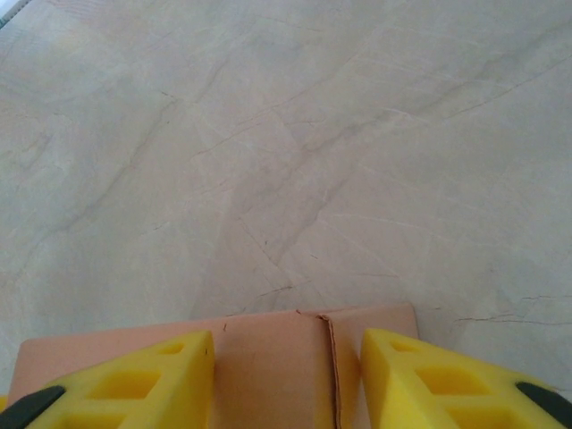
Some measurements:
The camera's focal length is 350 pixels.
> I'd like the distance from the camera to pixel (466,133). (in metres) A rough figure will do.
0.17 m.
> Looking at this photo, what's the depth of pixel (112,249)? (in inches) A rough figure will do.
12 in.
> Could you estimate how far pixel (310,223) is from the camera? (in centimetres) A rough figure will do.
20 cm.
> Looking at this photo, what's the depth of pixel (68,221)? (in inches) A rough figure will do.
14 in.
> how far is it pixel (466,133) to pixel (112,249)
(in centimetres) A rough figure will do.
28 cm.
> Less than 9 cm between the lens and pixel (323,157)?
No.
